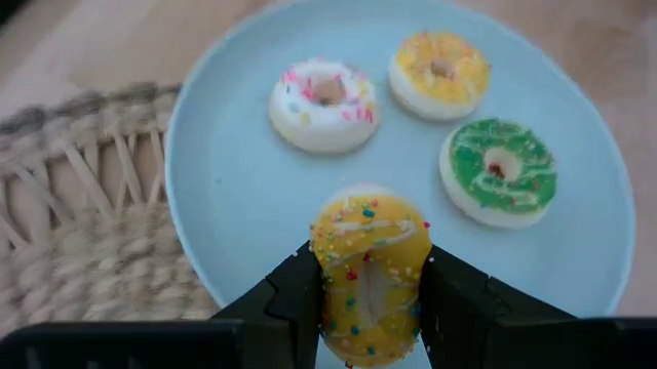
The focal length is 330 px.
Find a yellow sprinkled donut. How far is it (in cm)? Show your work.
Pixel: (438, 71)
Endpoints: (399, 51), (479, 101)
Span in the image = sqrt((479 - 399)**2 + (101 - 51)**2) = 94 px
Real span ~ 3.7 cm
Depth = focal length * real span / span in the image = 330 * 3.7 / 94 = 13.0 cm
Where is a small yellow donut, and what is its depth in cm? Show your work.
Pixel: (371, 242)
Endpoints: (325, 281), (421, 268)
Span in the image = sqrt((421 - 325)**2 + (281 - 268)**2) = 97 px
Real span ~ 2.4 cm
Depth = focal length * real span / span in the image = 330 * 2.4 / 97 = 8.2 cm
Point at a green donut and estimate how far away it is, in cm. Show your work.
Pixel: (500, 158)
Endpoints: (449, 155), (556, 178)
Span in the image = sqrt((556 - 449)**2 + (178 - 155)**2) = 109 px
Real span ~ 3.8 cm
Depth = focal length * real span / span in the image = 330 * 3.8 / 109 = 11.5 cm
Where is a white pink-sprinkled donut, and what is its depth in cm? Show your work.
Pixel: (322, 101)
Endpoints: (269, 105), (376, 105)
Span in the image = 376 - 269 = 107 px
Real span ~ 4.1 cm
Depth = focal length * real span / span in the image = 330 * 4.1 / 107 = 12.6 cm
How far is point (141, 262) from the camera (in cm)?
11.9
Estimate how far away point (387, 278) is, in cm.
8.2
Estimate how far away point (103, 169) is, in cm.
13.2
